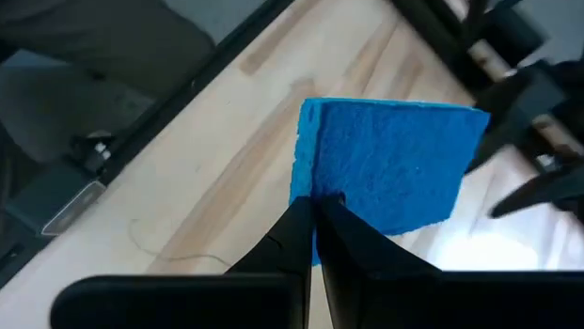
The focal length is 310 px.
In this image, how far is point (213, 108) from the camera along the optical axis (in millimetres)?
288

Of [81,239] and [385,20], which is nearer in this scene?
[81,239]

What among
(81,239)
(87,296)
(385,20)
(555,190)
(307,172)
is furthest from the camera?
(385,20)

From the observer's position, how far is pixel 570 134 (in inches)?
7.88

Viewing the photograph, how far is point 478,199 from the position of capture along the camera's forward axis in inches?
16.86

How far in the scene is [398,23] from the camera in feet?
1.371

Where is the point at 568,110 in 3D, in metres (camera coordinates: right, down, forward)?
(0.180, -0.035, 0.199)

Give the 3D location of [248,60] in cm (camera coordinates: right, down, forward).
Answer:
(-4.4, -10.6, 31.2)

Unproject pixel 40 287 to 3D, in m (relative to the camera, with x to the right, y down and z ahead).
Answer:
(-0.178, 0.087, 0.215)

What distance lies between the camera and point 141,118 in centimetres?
25.8

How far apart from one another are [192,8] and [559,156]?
32.8 cm

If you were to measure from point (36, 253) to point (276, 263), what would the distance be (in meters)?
0.240

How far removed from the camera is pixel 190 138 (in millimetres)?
275

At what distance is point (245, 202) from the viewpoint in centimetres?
28.7

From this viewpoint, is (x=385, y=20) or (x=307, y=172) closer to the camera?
(x=307, y=172)

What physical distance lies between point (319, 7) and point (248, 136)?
0.617 feet

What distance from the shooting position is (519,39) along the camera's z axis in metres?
0.200

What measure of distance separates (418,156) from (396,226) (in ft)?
0.111

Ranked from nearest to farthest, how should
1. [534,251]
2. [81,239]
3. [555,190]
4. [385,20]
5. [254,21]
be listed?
[555,190] < [81,239] < [254,21] < [385,20] < [534,251]

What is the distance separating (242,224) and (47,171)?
15.2 centimetres

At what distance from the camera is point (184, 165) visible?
0.882 feet

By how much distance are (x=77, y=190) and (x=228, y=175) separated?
12.2cm

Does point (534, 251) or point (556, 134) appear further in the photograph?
point (534, 251)
